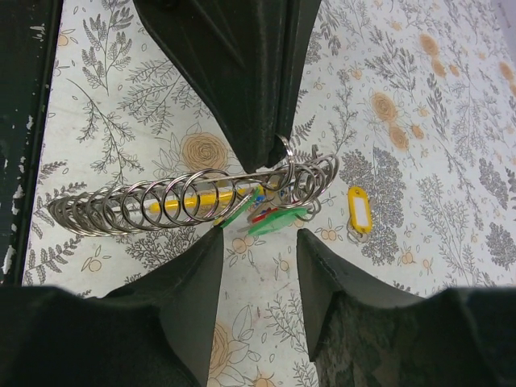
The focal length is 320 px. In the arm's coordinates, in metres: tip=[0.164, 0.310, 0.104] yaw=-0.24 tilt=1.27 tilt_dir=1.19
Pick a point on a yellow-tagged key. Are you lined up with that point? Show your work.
Yellow-tagged key: pixel (357, 197)
Spot straight below the gripper: (207, 265)
Error right in the picture ≈ 0.145 m
Error up in the picture ≈ 0.076 m
Picture right, in the arm's axes = (cos(yaw), sin(yaw)) = (cos(-0.24), sin(-0.24)) = (0.971, -0.238)
Picture up, in the arm's axes = (-sin(yaw), cos(yaw)) = (0.238, 0.971)
Move = error right × picture right + error up × picture up = 0.145 × (0.971, -0.238) + 0.076 × (0.238, 0.971) = (0.159, 0.039) m
New position = tip + move = (0.164, 0.310) + (0.159, 0.039) = (0.323, 0.349) m
Length of the move = √(0.159² + 0.039²) = 0.164 m
Lined up (within 0.02 m)? 0.164 ≥ 0.02, so no
